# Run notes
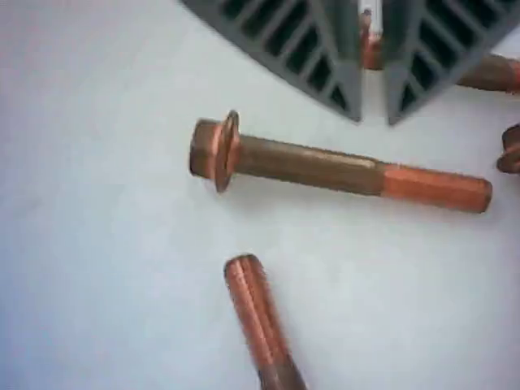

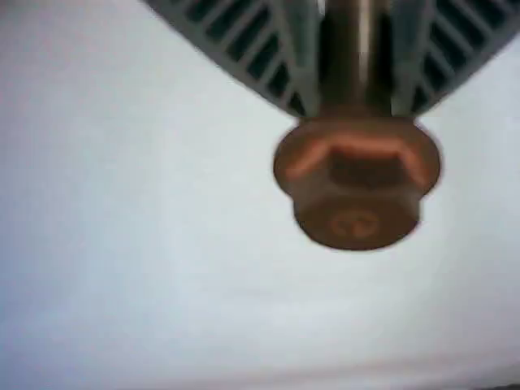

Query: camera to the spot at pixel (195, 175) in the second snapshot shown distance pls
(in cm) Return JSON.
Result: {"value_cm": 17.5}
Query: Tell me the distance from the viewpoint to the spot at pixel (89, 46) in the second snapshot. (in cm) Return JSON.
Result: {"value_cm": 15.9}
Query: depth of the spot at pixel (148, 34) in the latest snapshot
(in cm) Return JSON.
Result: {"value_cm": 15.7}
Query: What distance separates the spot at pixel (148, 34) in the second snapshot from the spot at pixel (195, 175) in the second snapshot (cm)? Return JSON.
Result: {"value_cm": 6.4}
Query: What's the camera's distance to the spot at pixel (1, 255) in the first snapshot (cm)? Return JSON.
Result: {"value_cm": 20.4}
